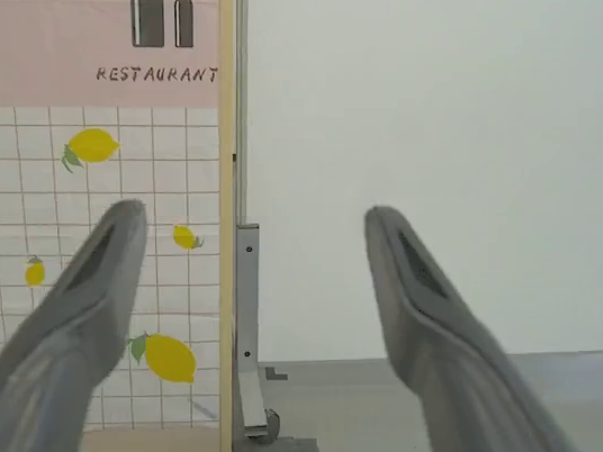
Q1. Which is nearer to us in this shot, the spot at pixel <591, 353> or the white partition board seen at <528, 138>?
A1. the white partition board seen at <528, 138>

